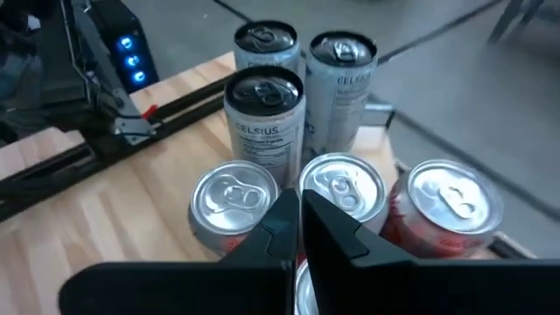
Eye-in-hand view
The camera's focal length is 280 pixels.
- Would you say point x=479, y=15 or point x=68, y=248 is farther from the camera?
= point x=479, y=15
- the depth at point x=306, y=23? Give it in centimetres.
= 257.6
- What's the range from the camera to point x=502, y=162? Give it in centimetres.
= 153.5
